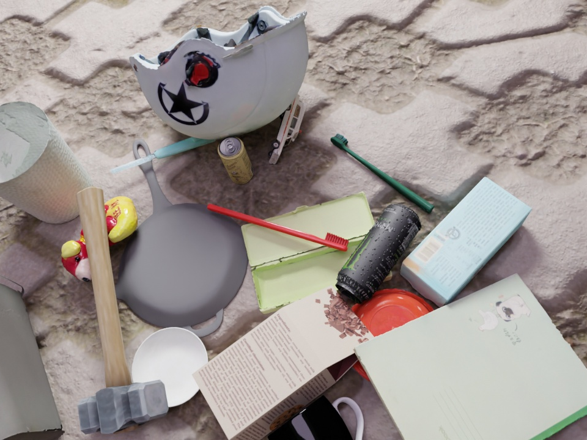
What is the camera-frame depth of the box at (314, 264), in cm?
78.3
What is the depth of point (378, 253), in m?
0.703
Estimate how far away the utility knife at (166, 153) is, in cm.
88.8
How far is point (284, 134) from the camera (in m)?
0.850
